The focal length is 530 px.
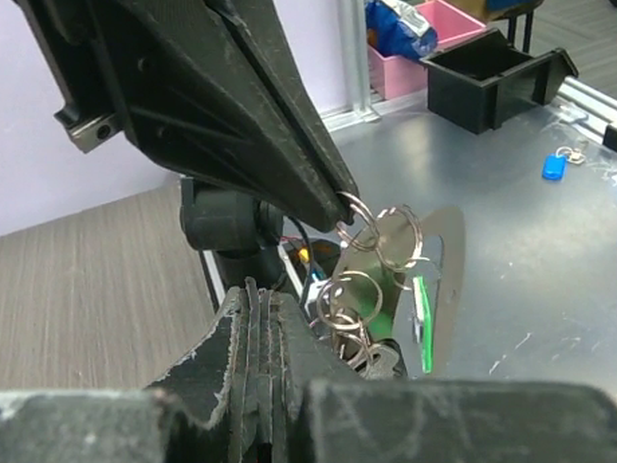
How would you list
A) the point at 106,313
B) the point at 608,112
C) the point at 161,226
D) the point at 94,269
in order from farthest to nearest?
the point at 608,112 → the point at 161,226 → the point at 94,269 → the point at 106,313

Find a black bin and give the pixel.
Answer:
[494, 75]

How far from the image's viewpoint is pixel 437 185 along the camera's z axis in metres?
0.655

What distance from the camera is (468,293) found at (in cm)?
51.9

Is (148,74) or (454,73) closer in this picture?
(148,74)

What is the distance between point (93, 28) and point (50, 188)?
25.71 inches

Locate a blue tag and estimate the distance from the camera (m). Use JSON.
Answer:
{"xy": [554, 165], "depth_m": 0.638}

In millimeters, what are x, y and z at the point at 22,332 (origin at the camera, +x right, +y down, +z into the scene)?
(-316, 111, 558)

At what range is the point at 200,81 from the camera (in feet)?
0.490

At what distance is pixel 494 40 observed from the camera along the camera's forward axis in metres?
0.790

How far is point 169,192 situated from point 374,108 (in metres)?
0.338

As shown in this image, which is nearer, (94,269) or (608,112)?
(94,269)

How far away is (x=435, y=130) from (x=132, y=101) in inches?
24.87

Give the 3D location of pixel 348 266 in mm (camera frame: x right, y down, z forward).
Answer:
(13, 12, 181)

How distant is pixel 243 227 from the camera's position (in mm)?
449

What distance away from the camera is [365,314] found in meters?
0.185

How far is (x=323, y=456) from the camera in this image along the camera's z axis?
0.110 feet

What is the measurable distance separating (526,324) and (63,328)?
1.536ft

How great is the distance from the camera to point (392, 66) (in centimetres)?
80.0
